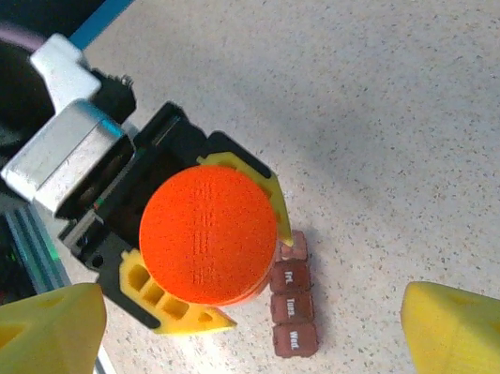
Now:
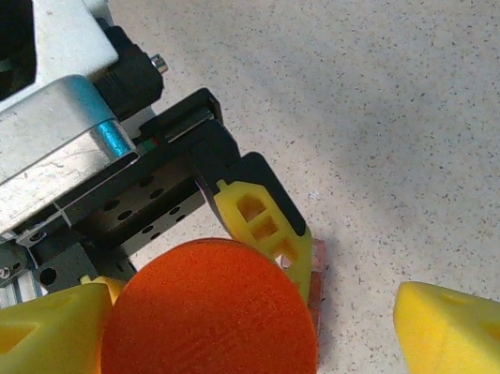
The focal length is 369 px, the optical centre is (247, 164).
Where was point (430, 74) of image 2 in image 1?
[368, 71]
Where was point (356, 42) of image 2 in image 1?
[302, 55]
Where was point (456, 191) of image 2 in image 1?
[409, 166]
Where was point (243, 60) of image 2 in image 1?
[206, 88]
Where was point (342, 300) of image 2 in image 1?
[329, 282]
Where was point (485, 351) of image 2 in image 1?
on the gripper
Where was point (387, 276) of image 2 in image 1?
[364, 252]
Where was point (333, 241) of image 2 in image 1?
[312, 231]
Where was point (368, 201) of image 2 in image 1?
[336, 190]
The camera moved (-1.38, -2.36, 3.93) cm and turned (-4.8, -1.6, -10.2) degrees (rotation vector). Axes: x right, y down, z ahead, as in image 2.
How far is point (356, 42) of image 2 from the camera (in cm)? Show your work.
Same point in image 1: (302, 55)
Lens distortion: small
Corrected for the turn = (302, 55) rotated by (4.8, 1.6, 10.2) degrees = (336, 33)
Disparity in x = 336 − 356 = -20 px
Pixels from centre = 336 − 247 = 89 px
Depth = (focal length × move right − pixels from centre × move ahead) / disparity = (369 × (-1.38) − 89 × 3.93) / (-20) = (-509.22 − 349.77) / (-20) = -858.99 / (-20) = 42.9 cm
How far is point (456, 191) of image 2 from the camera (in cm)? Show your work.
Same point in image 1: (409, 166)
Lens distortion: small
Corrected for the turn = (409, 166) rotated by (4.8, 1.6, 10.2) degrees = (421, 165)
Disparity in x = 421 − 456 = -35 px
Pixels from centre = 421 − 247 = 174 px
Depth = (focal length × move right − pixels from centre × move ahead) / disparity = (369 × (-1.38) − 174 × 3.93) / (-35) = (-509.22 − 683.82) / (-35) = -1193.04 / (-35) = 34.1 cm
